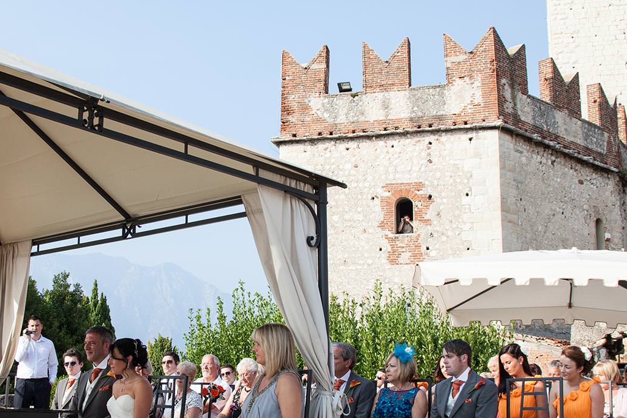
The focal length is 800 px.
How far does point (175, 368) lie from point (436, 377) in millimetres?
2876

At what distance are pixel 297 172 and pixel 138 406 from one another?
77.6 inches

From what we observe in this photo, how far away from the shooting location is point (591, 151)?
20.1 metres

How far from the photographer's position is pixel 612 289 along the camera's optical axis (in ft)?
31.9

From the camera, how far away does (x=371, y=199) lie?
59.2 feet

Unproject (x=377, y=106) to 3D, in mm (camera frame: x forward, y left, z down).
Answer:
(18241, -1402, -2292)

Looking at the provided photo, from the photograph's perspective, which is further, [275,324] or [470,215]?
[470,215]

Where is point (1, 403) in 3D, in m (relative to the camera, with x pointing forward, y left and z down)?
(6.82, 2.78, 1.73)

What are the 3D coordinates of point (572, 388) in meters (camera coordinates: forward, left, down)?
(6.58, -2.06, 1.45)

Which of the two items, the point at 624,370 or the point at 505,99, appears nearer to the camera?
the point at 624,370

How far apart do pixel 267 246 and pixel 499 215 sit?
12355 mm

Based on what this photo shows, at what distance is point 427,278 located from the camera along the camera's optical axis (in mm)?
8213

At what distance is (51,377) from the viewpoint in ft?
28.5

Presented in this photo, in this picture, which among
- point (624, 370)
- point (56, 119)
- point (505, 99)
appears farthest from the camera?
point (505, 99)

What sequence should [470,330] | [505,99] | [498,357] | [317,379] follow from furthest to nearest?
[505,99] > [470,330] > [498,357] > [317,379]

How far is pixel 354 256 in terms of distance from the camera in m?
17.9

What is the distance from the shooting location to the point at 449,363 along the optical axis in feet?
19.9

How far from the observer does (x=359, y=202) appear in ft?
59.3

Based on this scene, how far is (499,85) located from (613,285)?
10434mm

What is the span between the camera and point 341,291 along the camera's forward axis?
58.0 ft

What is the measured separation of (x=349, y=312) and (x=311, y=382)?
11.3 metres

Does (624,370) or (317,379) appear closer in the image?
(317,379)

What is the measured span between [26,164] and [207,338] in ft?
31.7
